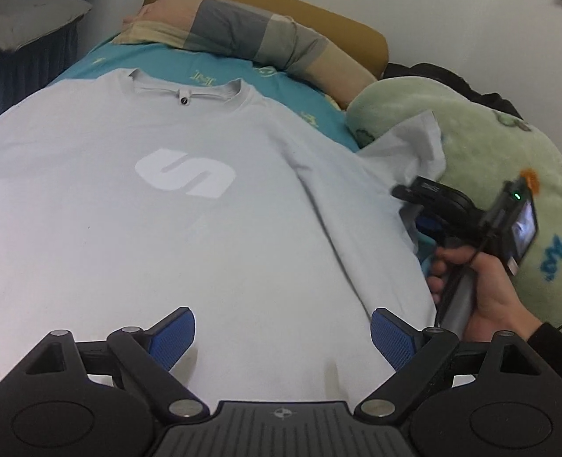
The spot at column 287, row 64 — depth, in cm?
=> Roughly 70.4 centimetres from the viewpoint.
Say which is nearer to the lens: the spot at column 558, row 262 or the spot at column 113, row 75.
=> Should be the spot at column 558, row 262.
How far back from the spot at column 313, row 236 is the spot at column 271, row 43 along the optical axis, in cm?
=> 36.0 centimetres.
